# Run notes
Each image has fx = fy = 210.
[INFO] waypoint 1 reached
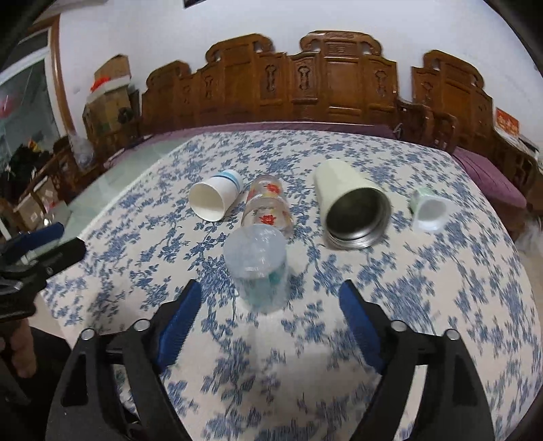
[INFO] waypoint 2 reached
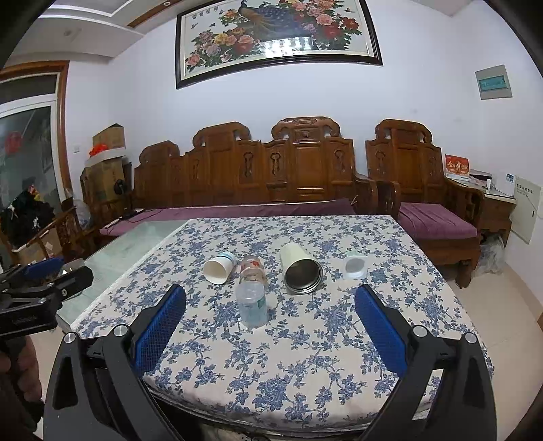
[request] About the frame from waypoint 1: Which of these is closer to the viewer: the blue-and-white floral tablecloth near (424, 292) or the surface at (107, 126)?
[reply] The blue-and-white floral tablecloth near (424, 292).
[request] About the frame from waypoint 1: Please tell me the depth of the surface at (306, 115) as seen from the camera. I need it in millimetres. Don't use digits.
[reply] One thousand one hundred sixty-nine millimetres.
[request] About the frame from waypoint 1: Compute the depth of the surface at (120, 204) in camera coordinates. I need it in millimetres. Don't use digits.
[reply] Four hundred thirty millimetres.
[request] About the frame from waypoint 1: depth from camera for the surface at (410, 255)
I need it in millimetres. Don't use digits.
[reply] Two hundred thirty-nine millimetres.
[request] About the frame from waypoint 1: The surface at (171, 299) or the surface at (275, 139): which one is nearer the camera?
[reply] The surface at (171, 299).
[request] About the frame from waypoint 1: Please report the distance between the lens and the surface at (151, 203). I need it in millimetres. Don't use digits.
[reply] Four hundred ten millimetres.
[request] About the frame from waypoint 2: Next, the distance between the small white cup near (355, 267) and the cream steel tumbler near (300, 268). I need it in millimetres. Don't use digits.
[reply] One hundred thirty-six millimetres.
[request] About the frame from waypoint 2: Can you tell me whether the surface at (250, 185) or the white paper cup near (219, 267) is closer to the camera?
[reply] The white paper cup near (219, 267).
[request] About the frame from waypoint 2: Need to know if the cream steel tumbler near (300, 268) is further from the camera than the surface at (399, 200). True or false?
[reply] False.
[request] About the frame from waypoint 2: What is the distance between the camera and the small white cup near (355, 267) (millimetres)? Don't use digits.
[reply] Four hundred eighty millimetres.
